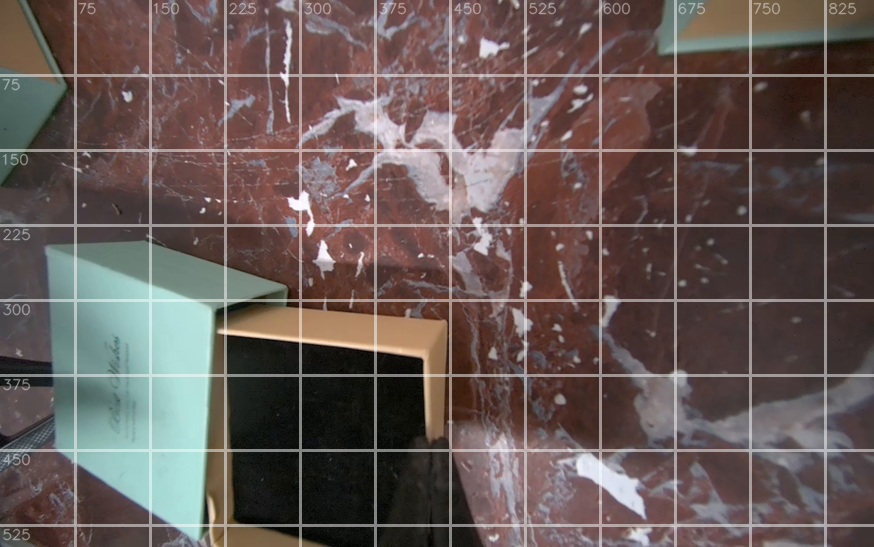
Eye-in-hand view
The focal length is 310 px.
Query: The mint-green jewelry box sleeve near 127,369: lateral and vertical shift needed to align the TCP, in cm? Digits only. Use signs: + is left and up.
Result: (+11.8, +0.3)
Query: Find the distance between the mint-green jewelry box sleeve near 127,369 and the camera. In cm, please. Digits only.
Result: 12.0
